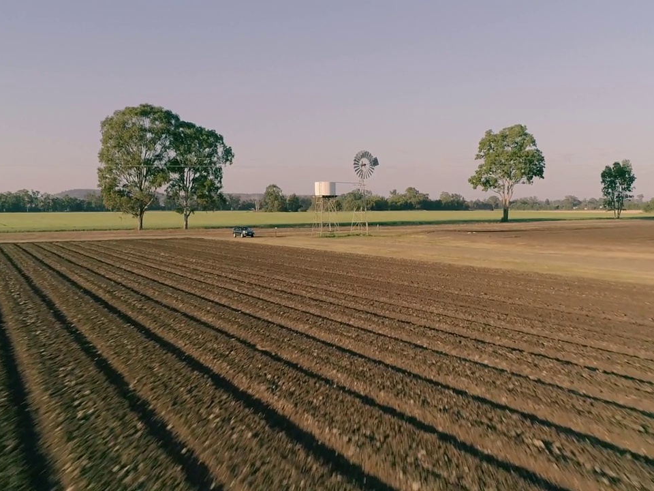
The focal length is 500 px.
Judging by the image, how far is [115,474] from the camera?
19.1ft

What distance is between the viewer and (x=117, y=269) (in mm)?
27542

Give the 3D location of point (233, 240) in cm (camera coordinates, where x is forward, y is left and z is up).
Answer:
(5702, 1050, 57)

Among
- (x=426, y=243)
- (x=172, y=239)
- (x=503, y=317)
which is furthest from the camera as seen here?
(x=172, y=239)

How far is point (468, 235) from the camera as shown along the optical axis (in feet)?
192

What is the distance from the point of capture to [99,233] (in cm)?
7306

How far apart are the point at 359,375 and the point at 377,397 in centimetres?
118

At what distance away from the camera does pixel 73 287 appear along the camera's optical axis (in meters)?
21.0

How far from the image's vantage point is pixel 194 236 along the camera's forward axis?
6557cm

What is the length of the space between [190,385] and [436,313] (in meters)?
8.45

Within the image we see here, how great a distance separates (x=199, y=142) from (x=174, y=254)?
4468 centimetres

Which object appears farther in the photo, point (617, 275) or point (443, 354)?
point (617, 275)

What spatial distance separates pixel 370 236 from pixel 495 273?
3759cm

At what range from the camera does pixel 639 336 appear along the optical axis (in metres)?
12.3

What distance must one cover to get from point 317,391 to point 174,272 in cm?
1933

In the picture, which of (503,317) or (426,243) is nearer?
(503,317)

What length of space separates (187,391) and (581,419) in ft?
20.4

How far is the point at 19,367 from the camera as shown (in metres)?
10.1

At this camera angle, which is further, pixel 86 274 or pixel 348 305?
pixel 86 274

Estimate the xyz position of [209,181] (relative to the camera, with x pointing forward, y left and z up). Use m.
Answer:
(76.85, 17.73, 9.63)

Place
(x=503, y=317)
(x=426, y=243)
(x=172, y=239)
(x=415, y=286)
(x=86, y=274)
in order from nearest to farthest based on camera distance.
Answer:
1. (x=503, y=317)
2. (x=415, y=286)
3. (x=86, y=274)
4. (x=426, y=243)
5. (x=172, y=239)

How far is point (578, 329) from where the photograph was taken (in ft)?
42.7

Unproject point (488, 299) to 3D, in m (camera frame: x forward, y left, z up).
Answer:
(17.67, -5.71, -1.90)
